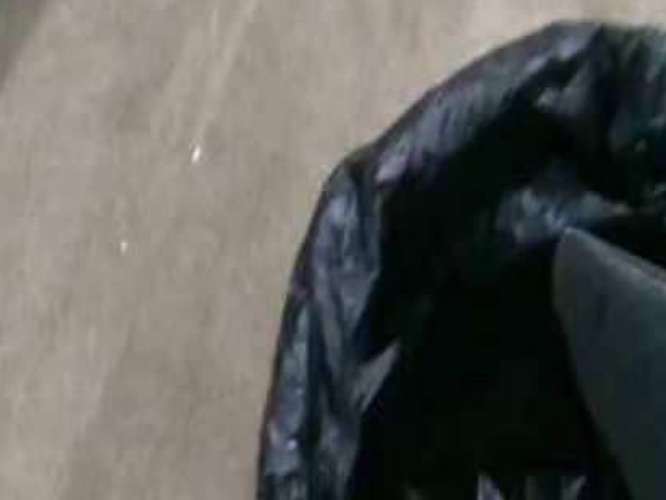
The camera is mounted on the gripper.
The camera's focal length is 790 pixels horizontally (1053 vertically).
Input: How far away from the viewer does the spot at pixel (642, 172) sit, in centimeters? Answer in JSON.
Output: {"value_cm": 29.8}
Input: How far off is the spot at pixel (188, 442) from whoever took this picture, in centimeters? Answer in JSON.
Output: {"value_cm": 48.3}
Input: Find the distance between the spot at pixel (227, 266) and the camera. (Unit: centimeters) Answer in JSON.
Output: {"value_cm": 53.7}
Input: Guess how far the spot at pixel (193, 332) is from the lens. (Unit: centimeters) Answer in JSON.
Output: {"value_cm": 51.3}
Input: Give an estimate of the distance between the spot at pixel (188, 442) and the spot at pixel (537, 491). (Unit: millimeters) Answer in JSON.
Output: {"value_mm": 199}
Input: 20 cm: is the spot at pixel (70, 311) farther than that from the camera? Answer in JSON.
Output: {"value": true}
